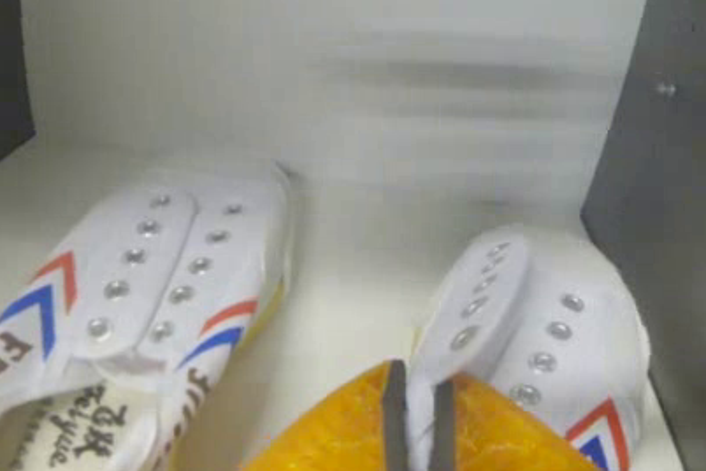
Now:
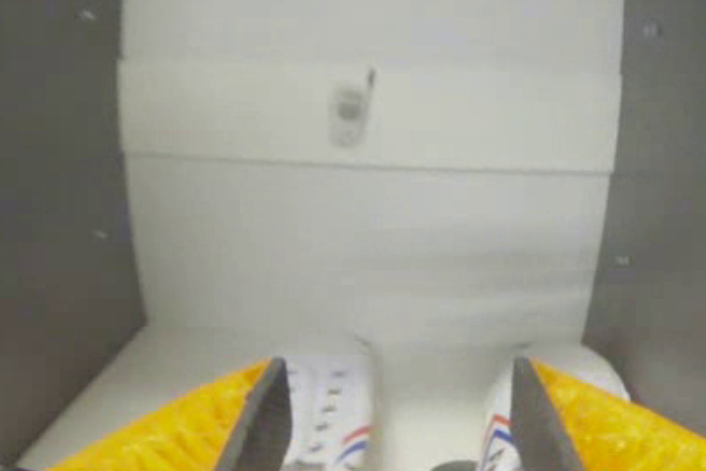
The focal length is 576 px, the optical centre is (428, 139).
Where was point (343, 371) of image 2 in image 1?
[241, 207]
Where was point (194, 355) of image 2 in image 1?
[69, 181]
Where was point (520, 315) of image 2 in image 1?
[508, 156]
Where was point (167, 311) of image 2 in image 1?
[55, 121]
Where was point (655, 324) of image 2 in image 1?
[705, 177]
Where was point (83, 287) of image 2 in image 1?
out of view
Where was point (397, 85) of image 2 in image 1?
out of view
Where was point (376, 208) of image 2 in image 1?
out of view
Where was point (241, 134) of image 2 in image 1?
out of view
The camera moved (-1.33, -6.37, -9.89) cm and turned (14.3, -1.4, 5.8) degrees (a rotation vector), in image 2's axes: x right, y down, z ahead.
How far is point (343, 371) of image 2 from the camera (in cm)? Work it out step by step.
Match in image 1: (241, 207)
Lens distortion: too large to triangulate
Estimated depth ≈ 31.5 cm
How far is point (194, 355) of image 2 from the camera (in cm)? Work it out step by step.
Match in image 1: (69, 181)
Lens distortion: too large to triangulate
Estimated depth ≈ 35.6 cm
